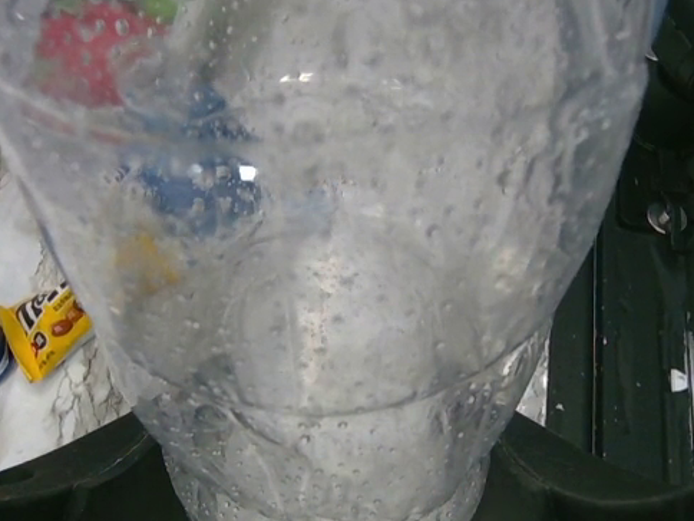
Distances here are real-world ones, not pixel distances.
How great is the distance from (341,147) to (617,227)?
0.432 m

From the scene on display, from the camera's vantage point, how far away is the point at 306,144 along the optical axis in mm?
64

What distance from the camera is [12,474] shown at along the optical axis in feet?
0.246

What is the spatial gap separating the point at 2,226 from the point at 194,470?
447 millimetres

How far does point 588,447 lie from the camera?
370 mm

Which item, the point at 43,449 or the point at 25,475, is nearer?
the point at 25,475

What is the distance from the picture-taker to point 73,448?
0.288 feet

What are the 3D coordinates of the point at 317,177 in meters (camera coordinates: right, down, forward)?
(-0.003, -0.009, 0.064)

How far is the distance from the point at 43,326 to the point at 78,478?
13.82 inches

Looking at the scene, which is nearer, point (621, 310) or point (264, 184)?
point (264, 184)

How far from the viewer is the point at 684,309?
1.329ft

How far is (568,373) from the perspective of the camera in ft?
1.282

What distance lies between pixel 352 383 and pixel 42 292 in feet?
1.380

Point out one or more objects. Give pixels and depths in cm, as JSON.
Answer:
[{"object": "yellow snack packet", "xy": [45, 329], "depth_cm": 37.9}]

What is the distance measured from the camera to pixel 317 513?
7.9 centimetres

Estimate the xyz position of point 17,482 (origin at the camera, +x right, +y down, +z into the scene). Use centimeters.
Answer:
(-4.3, 2.9, 7.1)

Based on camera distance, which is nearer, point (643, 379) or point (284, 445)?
point (284, 445)

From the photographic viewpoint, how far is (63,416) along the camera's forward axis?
0.378 m
